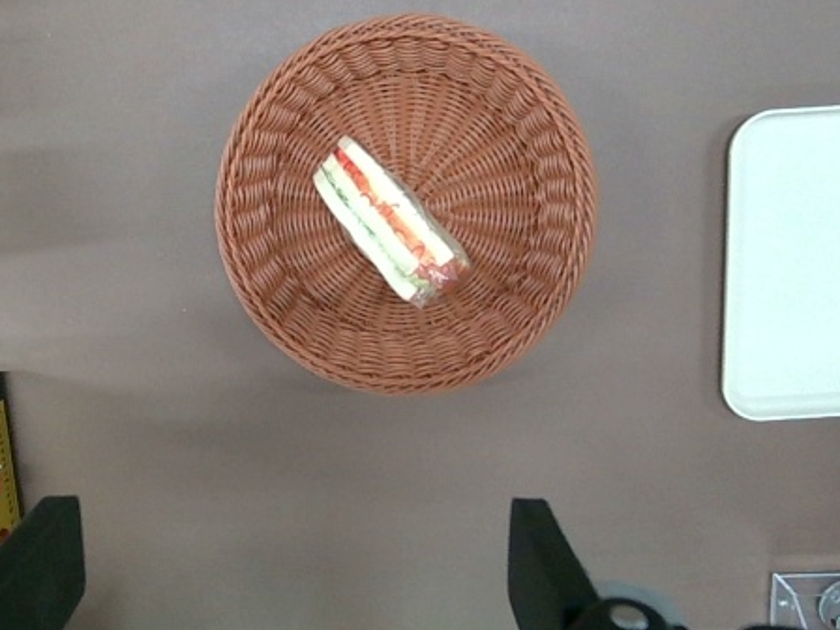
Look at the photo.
Real-world size check: is the round reddish-brown wicker basket at <503, 100> or the sandwich larger?
=> the round reddish-brown wicker basket
The round reddish-brown wicker basket at <503, 100> is the goal: which vertical direction on screen gets the sandwich there?
=> up
